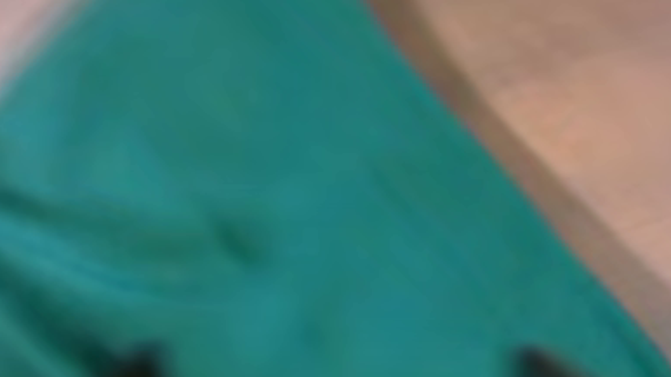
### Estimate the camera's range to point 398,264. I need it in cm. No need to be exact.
25 centimetres

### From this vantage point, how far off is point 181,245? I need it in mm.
296 millimetres

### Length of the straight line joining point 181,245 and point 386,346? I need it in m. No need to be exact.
0.12 metres

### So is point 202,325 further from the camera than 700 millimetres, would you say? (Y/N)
N

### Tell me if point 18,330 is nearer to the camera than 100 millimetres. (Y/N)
N

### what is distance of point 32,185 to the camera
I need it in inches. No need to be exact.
13 inches

